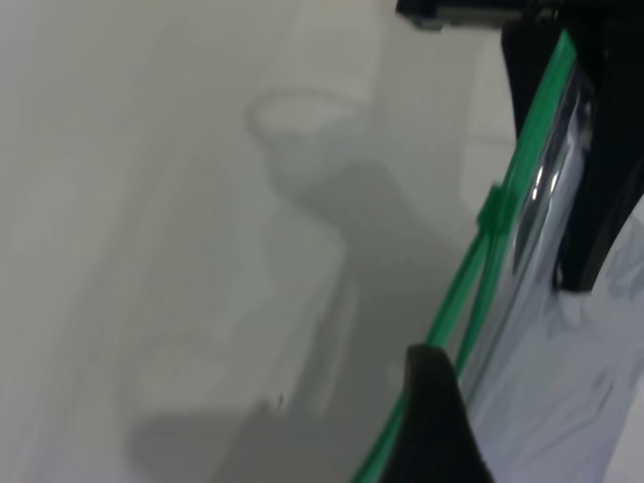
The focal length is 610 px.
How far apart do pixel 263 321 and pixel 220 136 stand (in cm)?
11.6

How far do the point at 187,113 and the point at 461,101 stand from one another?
0.571 feet

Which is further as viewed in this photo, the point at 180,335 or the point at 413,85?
the point at 413,85

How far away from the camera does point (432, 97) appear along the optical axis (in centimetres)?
40.0

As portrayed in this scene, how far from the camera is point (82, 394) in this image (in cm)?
31.9

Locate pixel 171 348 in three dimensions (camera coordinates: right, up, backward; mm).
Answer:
(-84, -53, -331)

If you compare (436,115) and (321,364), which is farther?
(436,115)

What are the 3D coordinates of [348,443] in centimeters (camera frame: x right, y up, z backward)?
(1.1, -10.3, -32.9)

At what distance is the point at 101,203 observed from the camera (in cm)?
34.9

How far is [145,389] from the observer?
324mm

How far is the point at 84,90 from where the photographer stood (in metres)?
0.37

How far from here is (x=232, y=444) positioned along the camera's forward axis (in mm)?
322

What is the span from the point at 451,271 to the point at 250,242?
0.391 ft

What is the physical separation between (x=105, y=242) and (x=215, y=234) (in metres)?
0.06

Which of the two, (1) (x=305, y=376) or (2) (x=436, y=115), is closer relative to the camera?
(1) (x=305, y=376)

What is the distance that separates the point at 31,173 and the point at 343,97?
189 mm

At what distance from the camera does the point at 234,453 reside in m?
0.32

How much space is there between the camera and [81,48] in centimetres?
37.4

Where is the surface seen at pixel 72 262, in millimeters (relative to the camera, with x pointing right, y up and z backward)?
(-139, -7, -337)

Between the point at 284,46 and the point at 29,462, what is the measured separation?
27.8cm

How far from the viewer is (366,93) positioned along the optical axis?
395 millimetres
